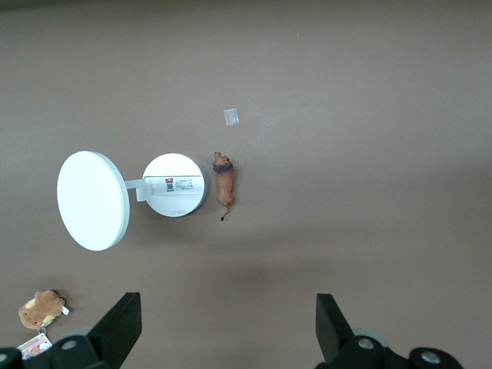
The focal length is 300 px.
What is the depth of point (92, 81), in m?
0.575
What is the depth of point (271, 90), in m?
0.555
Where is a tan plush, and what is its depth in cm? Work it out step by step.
Location: (42, 308)
Opposite edges: (32, 299), (53, 321)
Size in pixels = √((53 - 32)² + (321 - 299)²) = 30 px
Actual size ≈ 6.0 cm
Depth = focal length × actual size / size in pixels = 300 × 6.0 / 30 = 60.0 cm
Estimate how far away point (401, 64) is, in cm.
53.8
